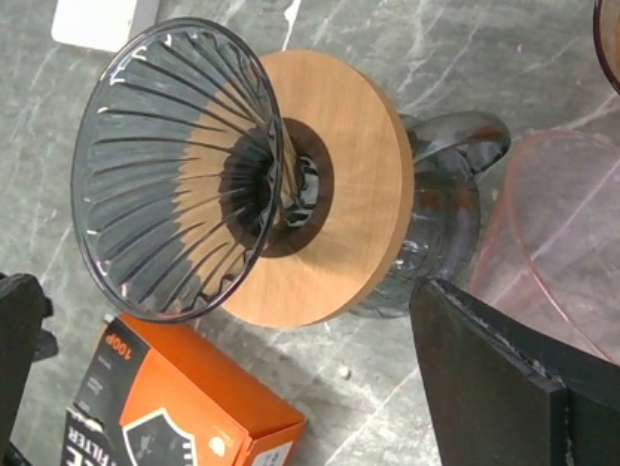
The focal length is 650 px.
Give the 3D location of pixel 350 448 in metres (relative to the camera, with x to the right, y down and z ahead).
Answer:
(0.022, 0.123, 0.377)

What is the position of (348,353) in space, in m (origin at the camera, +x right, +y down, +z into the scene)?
(0.021, 0.069, 0.379)

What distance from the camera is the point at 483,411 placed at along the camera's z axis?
4.25 inches

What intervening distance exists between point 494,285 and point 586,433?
0.265m

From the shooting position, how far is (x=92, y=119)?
0.256 m

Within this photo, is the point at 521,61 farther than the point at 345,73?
Yes

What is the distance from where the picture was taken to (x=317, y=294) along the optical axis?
0.266 meters

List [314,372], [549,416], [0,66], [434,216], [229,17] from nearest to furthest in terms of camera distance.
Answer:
1. [549,416]
2. [434,216]
3. [314,372]
4. [229,17]
5. [0,66]

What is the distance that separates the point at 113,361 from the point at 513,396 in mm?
355

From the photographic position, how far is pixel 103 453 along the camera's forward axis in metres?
0.413

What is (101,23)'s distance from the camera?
486mm

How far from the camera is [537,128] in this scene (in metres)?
0.327

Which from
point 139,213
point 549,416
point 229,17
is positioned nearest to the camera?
point 549,416

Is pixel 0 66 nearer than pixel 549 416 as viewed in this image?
No

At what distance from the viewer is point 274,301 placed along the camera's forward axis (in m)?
0.277

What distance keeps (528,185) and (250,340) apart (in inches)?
7.73

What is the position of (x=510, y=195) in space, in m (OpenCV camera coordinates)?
(0.097, -0.019, 0.326)

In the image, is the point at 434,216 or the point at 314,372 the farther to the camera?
the point at 314,372

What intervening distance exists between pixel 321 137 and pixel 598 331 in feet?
0.515

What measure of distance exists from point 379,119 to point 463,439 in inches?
6.23

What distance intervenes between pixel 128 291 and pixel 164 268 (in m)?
0.017

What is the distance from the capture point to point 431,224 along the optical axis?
0.311 meters

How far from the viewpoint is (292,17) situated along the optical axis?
41.3 cm
